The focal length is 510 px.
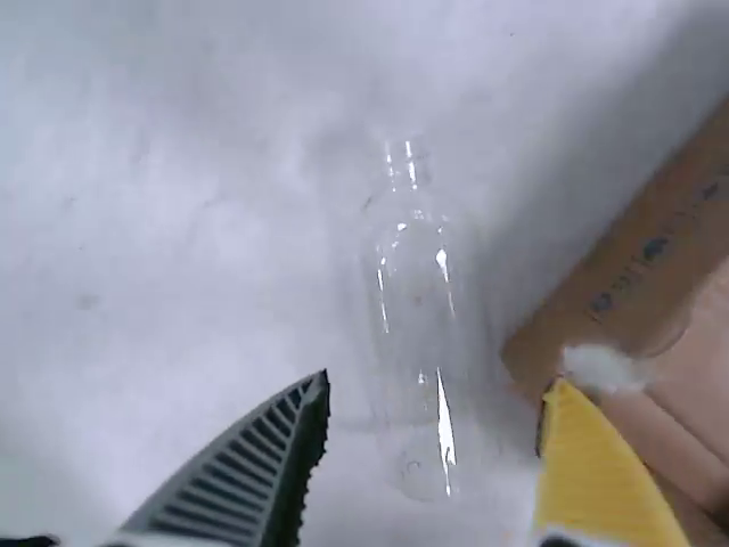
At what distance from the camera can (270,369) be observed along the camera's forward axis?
0.197 metres

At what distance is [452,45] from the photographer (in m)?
0.166

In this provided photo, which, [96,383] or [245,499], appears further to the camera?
[96,383]

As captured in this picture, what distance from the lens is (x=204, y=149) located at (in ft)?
0.555

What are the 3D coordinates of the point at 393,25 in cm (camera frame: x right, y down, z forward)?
(0.9, -7.9, 16.3)

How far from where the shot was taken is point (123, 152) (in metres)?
0.167

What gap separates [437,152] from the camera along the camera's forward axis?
0.579ft

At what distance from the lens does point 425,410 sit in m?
0.210

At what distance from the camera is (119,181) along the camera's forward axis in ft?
0.557

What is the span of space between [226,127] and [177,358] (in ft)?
0.283

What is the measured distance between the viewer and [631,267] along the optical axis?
0.159m

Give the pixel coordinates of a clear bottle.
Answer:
(416,331)

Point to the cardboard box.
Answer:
[655,286]

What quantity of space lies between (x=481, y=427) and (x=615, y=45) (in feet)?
0.493

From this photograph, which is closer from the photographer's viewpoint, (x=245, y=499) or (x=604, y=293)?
(x=245, y=499)

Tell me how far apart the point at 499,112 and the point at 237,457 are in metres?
0.138

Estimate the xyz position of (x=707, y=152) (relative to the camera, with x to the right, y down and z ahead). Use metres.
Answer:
(0.109, -0.039, 0.164)

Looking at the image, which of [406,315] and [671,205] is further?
[406,315]

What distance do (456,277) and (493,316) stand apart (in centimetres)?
2.2
